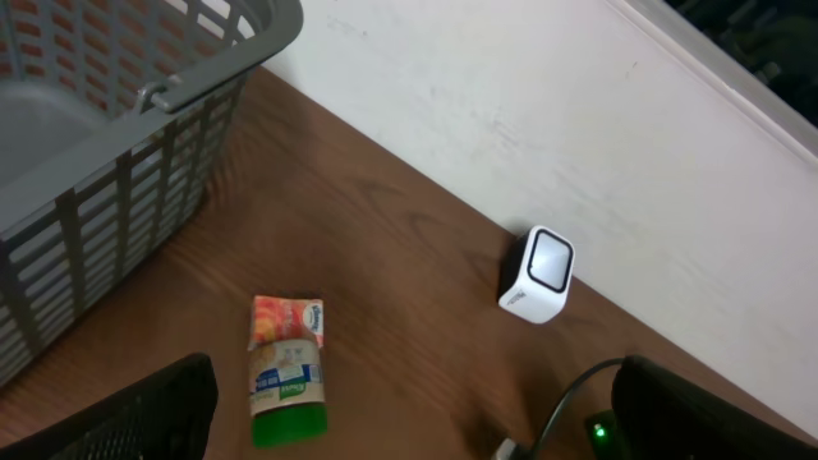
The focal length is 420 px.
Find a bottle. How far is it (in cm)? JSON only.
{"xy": [288, 409], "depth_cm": 35.9}
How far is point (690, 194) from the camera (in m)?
0.582
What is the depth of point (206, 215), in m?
0.483
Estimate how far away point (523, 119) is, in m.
0.586
